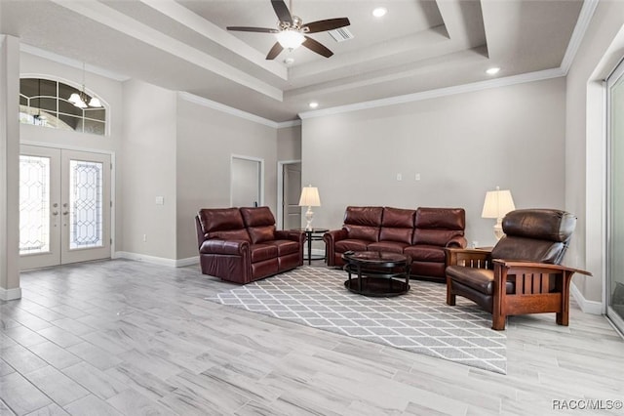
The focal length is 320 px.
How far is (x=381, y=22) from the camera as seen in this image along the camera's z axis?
12.9 feet

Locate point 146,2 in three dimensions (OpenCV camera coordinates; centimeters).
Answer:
(-163, -203, 312)

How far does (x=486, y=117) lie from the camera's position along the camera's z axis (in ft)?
16.3

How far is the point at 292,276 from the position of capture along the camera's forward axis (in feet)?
15.4

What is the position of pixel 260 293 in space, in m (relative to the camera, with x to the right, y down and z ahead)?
(-0.62, 1.03, 3.83)

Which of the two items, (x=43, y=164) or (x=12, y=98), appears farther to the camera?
(x=43, y=164)

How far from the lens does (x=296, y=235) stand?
5.16 meters

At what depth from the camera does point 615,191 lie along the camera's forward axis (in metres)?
2.96

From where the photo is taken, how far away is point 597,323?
292 cm

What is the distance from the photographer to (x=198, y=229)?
4.66m

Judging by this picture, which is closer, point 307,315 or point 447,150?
point 307,315

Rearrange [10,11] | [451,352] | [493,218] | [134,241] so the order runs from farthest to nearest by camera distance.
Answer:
[134,241]
[493,218]
[10,11]
[451,352]

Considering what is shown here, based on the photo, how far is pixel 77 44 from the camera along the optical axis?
12.0 ft

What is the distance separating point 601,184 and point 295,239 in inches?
150

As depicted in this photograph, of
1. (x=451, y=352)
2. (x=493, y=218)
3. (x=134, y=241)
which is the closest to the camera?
(x=451, y=352)

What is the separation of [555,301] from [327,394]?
92.6 inches

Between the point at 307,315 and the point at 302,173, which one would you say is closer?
the point at 307,315

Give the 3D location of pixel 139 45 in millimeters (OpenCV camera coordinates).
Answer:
(-2014, -1900, 3699)

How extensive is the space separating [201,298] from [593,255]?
4176mm

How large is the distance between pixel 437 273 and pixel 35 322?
451 centimetres

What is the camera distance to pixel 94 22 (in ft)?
10.6

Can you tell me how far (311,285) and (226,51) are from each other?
3335mm

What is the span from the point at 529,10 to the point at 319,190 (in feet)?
14.1
